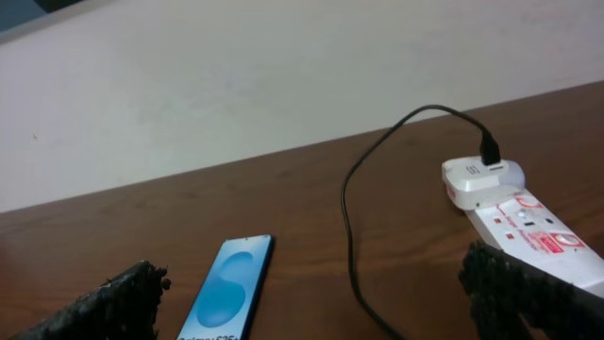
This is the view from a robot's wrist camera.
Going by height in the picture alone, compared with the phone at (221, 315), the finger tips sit higher.
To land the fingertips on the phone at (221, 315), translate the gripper 7.9 cm left, 18.9 cm down and 14.4 cm forward.
